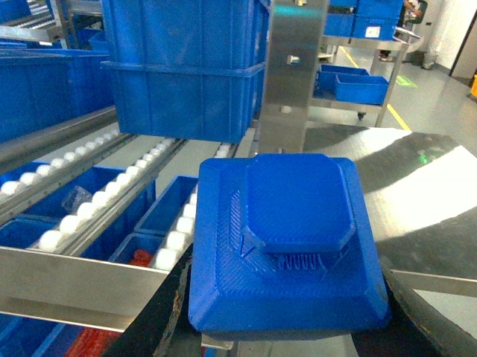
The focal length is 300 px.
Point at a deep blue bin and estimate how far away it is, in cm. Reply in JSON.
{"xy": [285, 264], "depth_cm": 6.7}
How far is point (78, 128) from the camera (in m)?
0.729
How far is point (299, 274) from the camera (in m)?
0.066
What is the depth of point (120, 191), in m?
0.499
